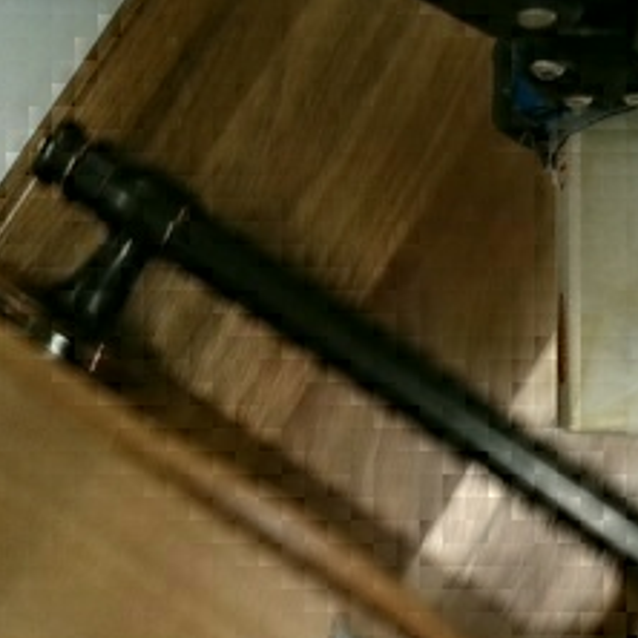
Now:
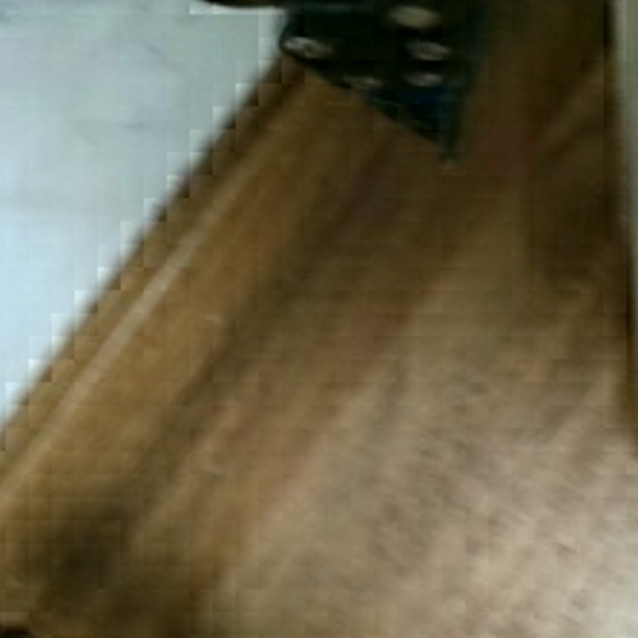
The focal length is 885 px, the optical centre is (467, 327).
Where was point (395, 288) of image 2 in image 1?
[275, 19]
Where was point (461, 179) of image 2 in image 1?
out of view
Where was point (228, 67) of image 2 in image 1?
out of view
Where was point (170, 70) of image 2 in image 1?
out of view
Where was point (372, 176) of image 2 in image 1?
out of view
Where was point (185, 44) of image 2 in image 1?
out of view
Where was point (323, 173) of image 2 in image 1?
out of view
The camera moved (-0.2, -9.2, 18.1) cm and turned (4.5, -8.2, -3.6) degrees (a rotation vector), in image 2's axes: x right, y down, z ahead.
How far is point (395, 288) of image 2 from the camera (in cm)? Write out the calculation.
In image 1: (275, 19)
Lens distortion: small
Corrected for the turn = (275, 19) rotated by (-4.5, 8.2, 3.6) degrees = (424, 93)
Shift in y = 93 - 288 = -195 px
Pixels from centre = 93 - 327 = -234 px
Depth = (focal length * move down - pixels from centre * move ahead) / shift = (885 * (-9.2) - (-234) * 18.1) / (-195) = (-8142 - (-4235.4)) / (-195) = -3906.6 / (-195) = 20.0 cm
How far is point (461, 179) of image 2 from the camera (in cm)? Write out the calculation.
In image 1: out of view, so can't triangulate
Depth ≈ 20.4 cm
